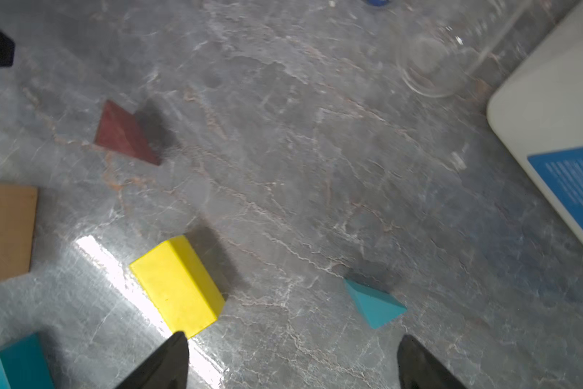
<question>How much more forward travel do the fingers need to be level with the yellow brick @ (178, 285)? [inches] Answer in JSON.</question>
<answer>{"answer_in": 2.3}</answer>
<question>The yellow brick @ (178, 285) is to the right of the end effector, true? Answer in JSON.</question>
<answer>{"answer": false}</answer>
